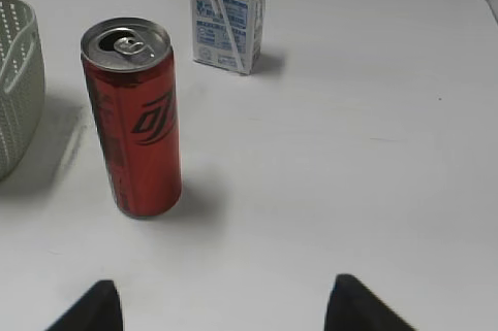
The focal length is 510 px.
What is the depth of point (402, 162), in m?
0.41
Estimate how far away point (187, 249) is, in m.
0.36
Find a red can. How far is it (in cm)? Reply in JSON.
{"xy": [127, 56], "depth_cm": 28.8}
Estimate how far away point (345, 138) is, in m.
0.43
